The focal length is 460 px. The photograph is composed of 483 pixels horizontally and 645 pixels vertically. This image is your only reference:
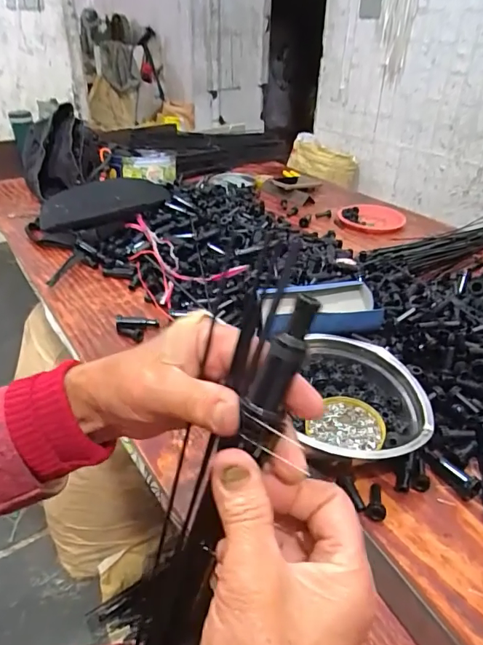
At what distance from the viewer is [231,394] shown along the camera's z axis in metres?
0.23

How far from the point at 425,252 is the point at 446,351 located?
1.379 feet

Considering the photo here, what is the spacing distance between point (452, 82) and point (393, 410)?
84.14 inches

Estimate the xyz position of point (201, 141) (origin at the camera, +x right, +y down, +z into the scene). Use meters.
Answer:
(-0.147, -0.670, 1.697)

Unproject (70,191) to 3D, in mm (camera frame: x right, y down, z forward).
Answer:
(-408, -312, 1094)

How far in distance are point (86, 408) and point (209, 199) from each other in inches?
32.82

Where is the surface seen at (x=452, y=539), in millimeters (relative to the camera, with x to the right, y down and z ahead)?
(202, 208, 438)

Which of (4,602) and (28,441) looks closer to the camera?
(28,441)

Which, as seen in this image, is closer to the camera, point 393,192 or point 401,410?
point 401,410

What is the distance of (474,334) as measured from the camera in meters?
0.60

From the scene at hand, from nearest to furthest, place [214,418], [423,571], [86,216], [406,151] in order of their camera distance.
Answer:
[214,418] < [423,571] < [86,216] < [406,151]

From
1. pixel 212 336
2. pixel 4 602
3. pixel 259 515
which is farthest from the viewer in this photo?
pixel 4 602

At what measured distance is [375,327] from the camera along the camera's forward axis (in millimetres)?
650

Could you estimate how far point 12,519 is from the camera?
1269 mm

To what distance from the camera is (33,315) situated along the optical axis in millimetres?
1128

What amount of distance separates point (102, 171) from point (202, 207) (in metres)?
0.45

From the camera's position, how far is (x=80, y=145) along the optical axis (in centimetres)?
122.5

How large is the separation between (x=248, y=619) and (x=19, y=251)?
0.98m

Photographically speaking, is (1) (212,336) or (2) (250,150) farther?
(2) (250,150)

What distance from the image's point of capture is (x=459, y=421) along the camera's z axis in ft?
1.75

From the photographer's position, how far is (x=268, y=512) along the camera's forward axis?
20.9 centimetres

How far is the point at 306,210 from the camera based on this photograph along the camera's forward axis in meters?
1.28

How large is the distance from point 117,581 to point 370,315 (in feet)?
3.06
